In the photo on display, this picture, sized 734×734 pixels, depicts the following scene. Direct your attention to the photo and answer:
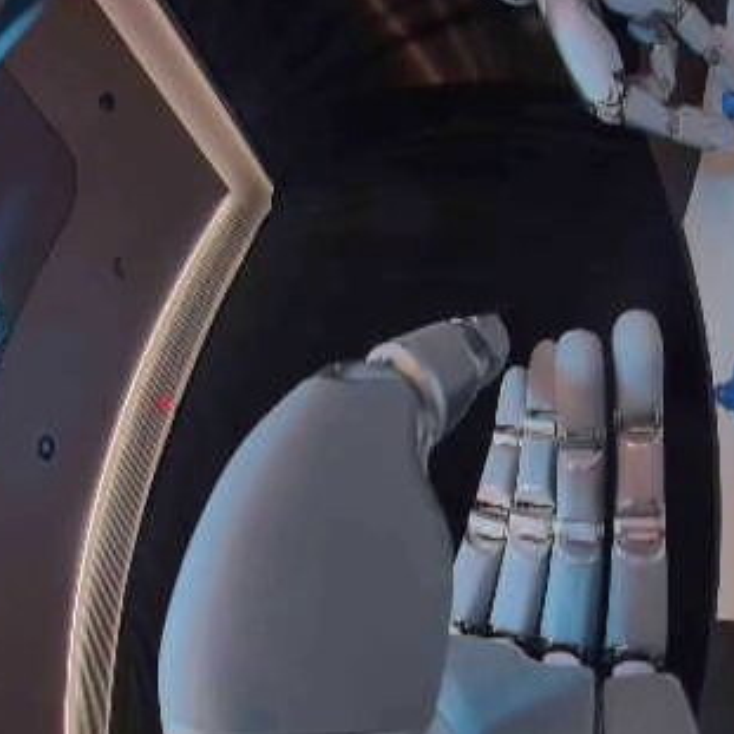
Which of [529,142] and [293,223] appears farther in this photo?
[293,223]

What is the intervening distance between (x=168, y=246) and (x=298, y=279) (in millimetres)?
830

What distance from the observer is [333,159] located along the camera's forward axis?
163.8 cm

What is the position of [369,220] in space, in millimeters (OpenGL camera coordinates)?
(0, 460, -1238)

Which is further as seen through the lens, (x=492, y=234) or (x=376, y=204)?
(x=376, y=204)

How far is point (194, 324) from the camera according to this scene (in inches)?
60.40

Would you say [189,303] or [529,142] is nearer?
[529,142]

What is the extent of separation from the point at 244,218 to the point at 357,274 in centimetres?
102.6

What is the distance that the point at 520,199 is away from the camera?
0.930 meters

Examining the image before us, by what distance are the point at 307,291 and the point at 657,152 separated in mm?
1126

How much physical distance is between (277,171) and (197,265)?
0.688 metres

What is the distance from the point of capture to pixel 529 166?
97.4 centimetres

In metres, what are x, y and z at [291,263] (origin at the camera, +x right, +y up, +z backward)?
(-0.333, 0.369, -1.400)

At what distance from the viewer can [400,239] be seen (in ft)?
3.632

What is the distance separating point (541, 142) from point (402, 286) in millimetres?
700

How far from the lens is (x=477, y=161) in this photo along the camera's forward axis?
109.6 centimetres

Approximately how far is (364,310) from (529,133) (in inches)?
33.22

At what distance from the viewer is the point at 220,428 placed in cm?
119.8

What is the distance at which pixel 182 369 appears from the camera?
57.51 inches

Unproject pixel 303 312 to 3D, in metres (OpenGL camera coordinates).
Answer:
(-0.239, 0.166, -1.211)

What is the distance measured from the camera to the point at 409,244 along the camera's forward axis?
42.32 inches
